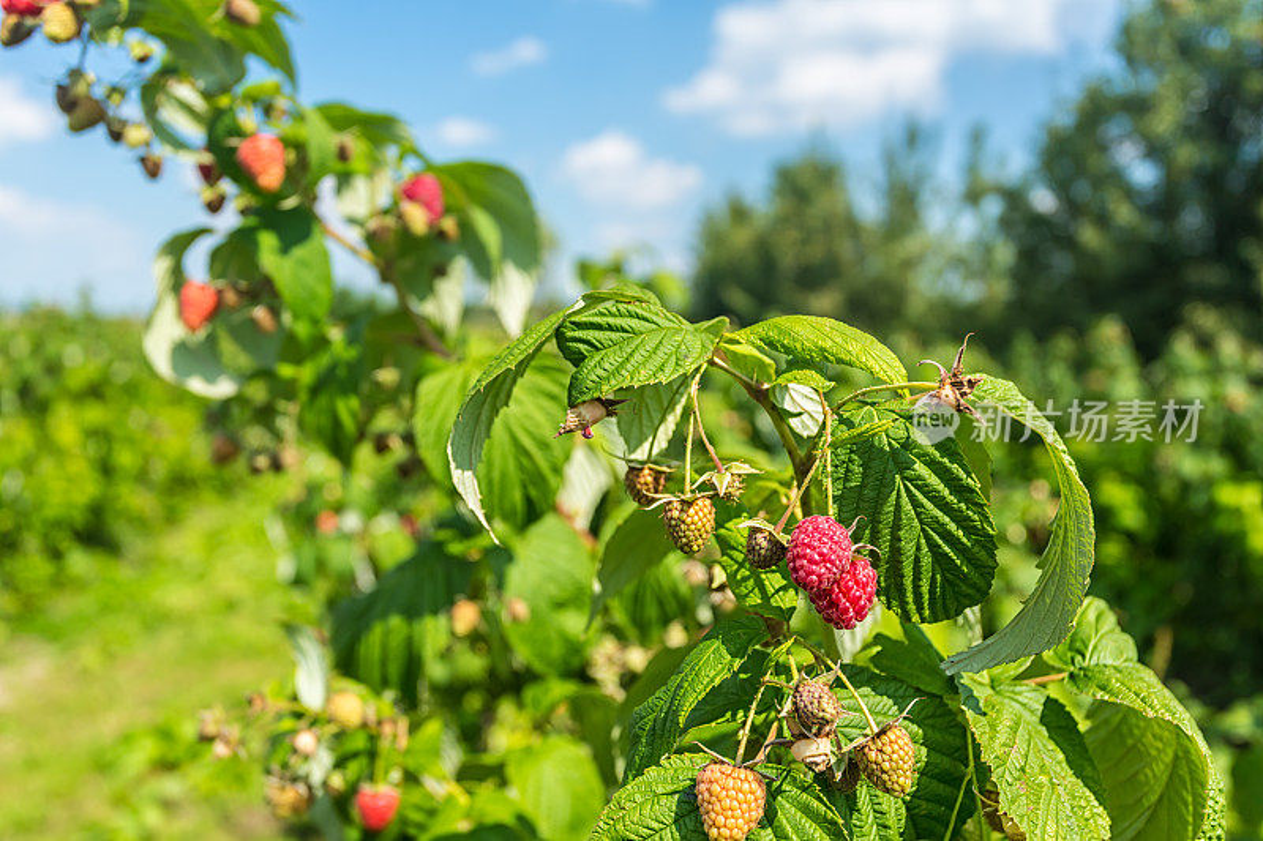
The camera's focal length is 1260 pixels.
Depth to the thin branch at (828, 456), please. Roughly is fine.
The camera is 36 cm from the thin branch at (828, 456).
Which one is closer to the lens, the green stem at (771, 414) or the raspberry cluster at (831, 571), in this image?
The raspberry cluster is closer.
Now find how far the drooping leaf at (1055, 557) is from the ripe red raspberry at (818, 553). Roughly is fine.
That's roughly 7 cm.
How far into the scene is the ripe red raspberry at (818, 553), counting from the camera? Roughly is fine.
It's 34 cm away.
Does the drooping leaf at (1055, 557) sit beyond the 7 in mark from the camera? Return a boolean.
True
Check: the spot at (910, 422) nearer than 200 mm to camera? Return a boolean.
False
